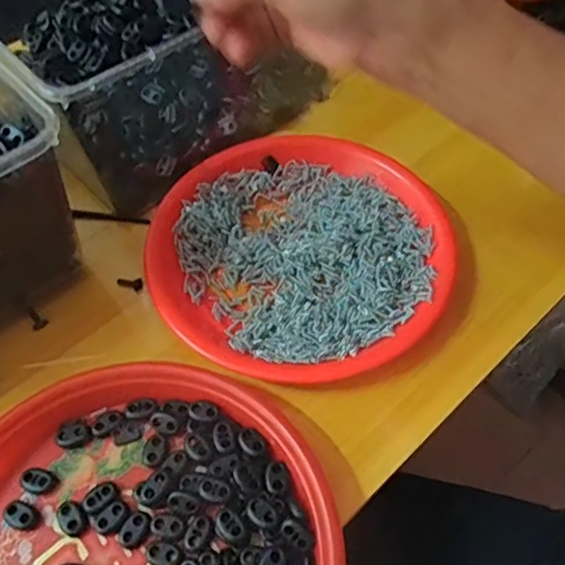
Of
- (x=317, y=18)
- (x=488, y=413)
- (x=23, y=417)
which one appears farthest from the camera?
(x=488, y=413)

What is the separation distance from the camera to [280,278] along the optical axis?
0.43m

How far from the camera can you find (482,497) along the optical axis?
1.537ft

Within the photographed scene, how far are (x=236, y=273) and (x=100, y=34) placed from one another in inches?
10.26

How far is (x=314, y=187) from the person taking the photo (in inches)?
19.17

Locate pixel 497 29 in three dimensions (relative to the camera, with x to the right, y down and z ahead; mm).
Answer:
(94, -111, 249)

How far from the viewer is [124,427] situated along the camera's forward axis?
14.73 inches

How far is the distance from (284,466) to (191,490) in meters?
0.06

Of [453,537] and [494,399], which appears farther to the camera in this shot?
[494,399]

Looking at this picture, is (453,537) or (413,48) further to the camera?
(453,537)

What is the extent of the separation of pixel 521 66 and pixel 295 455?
0.24 metres

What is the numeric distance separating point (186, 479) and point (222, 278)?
155mm

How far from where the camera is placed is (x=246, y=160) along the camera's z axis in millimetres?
497

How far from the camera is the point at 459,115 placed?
28.9cm

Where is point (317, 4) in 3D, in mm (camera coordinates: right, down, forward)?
(15, -118, 244)

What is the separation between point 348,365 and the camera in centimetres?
38.0

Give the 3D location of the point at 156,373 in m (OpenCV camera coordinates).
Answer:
(-0.081, 0.059, 0.370)

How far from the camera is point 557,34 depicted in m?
0.26

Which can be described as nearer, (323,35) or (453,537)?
(323,35)

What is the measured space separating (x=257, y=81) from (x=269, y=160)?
0.09 metres

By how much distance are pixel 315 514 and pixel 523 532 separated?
229mm

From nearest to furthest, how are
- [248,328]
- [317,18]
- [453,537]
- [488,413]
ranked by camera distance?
[317,18] → [248,328] → [453,537] → [488,413]

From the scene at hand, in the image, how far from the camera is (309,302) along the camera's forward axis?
0.42m
